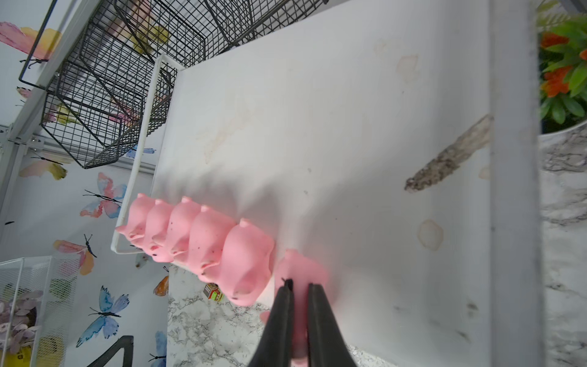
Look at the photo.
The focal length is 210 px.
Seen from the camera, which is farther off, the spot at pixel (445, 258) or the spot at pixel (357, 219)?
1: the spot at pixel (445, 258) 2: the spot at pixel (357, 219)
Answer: 2
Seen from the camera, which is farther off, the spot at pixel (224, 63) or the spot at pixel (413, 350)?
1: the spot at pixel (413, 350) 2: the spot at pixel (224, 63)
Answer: 2
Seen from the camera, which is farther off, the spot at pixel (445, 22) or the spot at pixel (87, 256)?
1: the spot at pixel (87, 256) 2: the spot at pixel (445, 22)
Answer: 1
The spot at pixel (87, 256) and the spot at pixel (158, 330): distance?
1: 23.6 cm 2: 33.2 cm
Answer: 2
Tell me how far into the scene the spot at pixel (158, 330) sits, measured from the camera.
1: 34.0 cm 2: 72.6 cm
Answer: 2
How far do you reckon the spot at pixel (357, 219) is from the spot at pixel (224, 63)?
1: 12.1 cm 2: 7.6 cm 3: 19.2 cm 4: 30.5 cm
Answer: 3
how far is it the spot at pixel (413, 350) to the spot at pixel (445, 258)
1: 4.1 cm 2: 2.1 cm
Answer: 1
